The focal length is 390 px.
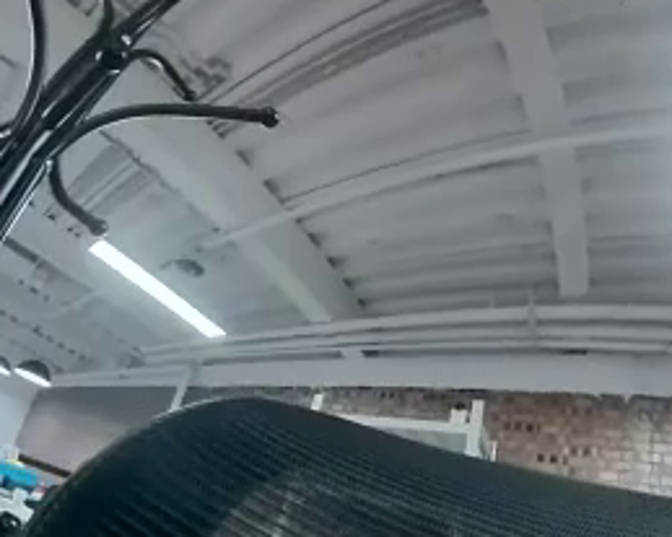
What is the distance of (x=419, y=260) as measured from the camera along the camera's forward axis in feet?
9.462

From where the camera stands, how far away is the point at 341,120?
7.131ft

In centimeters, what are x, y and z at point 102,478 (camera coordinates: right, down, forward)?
(-7.2, 6.5, 9.7)

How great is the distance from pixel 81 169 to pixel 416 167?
2.219 metres

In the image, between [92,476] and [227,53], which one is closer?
[92,476]

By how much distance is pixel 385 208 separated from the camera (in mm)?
2603

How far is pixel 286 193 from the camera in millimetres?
2617

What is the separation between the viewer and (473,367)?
9.217ft

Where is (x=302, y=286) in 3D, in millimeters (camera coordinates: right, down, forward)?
(-224, 119, 2782)

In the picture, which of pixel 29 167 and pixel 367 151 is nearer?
pixel 29 167

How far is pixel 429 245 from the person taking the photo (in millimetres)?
2751

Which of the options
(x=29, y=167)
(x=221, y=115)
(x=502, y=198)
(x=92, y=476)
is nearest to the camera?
(x=92, y=476)

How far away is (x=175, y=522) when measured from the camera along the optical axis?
0.090 metres

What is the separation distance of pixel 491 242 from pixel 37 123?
8.484ft

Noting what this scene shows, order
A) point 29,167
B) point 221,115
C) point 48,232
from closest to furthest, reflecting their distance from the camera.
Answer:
point 29,167 → point 221,115 → point 48,232

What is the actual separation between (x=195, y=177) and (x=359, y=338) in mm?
1659

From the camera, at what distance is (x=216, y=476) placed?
0.105 metres

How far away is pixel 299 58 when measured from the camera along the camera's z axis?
193.0cm

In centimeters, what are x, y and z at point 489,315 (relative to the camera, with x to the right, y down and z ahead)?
(94.0, 24.5, 255.3)

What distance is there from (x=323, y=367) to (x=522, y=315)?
5.532 feet

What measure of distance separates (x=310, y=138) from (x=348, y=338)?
1.489m

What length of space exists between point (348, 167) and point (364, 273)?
94.6 cm

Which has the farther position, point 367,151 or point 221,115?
point 367,151
